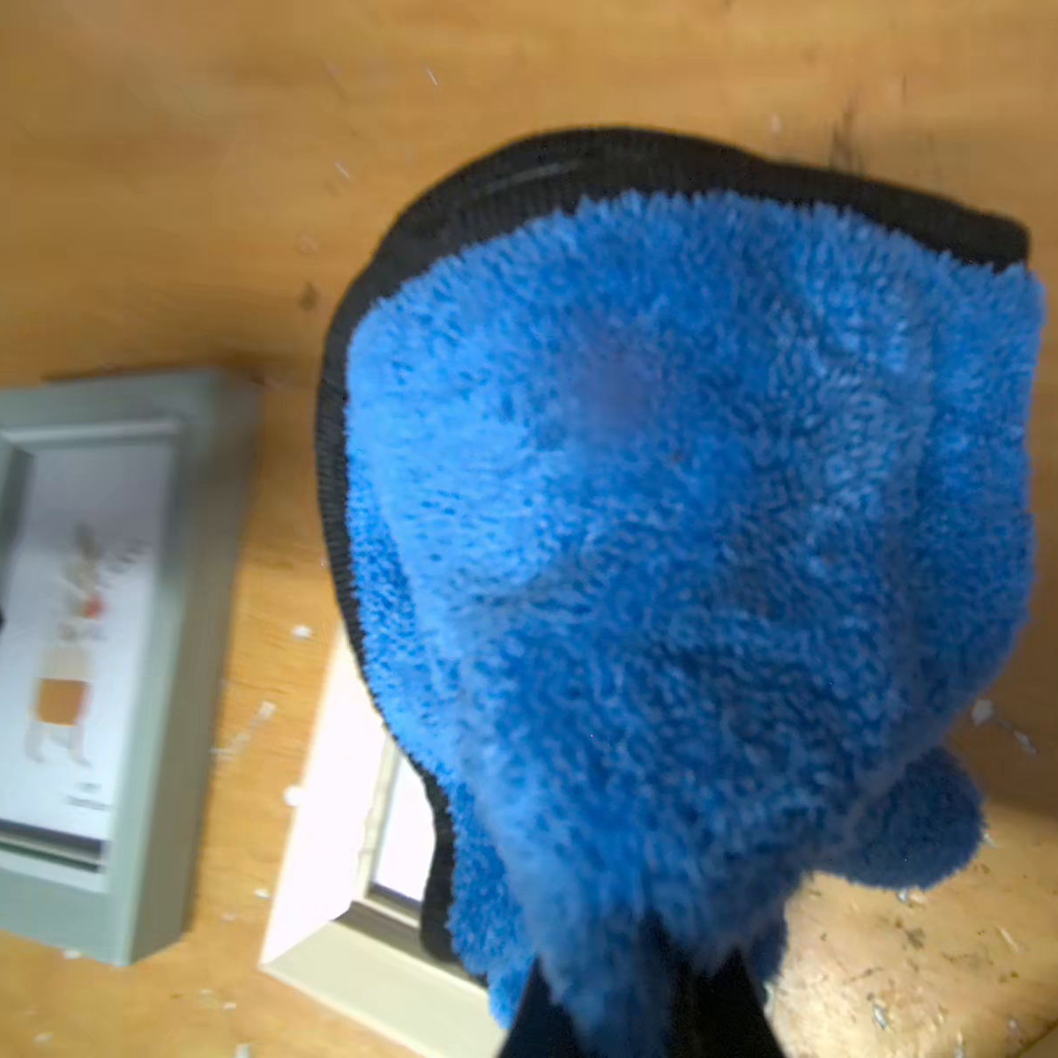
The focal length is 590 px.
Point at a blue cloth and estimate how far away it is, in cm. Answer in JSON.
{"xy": [688, 420], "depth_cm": 7.2}
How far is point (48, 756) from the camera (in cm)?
23.2
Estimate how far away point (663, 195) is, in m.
0.077
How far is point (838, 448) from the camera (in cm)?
7.4
